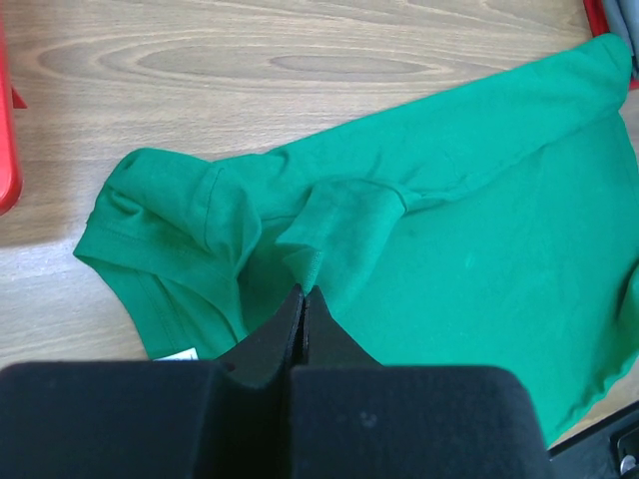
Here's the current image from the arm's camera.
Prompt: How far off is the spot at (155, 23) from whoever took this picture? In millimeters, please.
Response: I'd say 269 millimeters.

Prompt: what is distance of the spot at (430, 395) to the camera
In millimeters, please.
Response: 31 millimeters from the camera.

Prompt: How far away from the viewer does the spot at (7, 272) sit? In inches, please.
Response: The spot at (7, 272) sits about 8.9 inches away.

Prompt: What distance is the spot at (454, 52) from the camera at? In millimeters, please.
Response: 382 millimeters, roughly.

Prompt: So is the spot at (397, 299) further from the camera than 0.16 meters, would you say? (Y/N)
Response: Y

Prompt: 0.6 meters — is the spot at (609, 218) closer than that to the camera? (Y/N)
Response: Y

